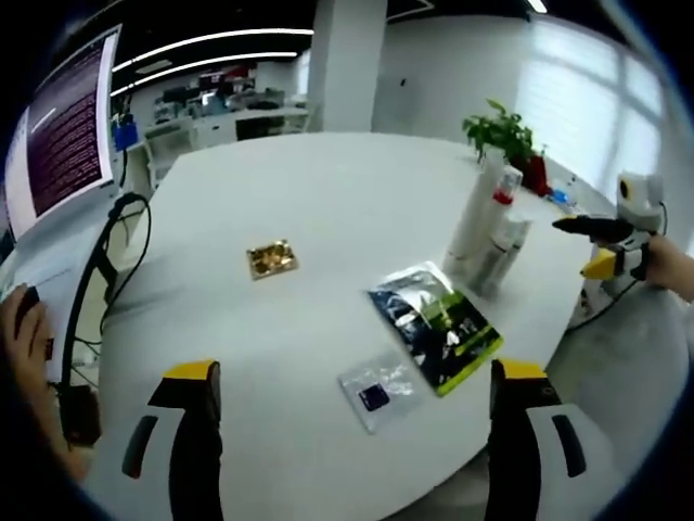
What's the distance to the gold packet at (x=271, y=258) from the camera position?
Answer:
12.2 in
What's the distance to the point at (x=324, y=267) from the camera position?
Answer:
12.1 in
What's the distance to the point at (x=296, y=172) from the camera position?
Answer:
22.4 in
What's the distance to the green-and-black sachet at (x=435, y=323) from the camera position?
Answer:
9.7 in
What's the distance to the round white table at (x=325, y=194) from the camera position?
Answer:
18.6 in
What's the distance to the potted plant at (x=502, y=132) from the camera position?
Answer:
28.5 in
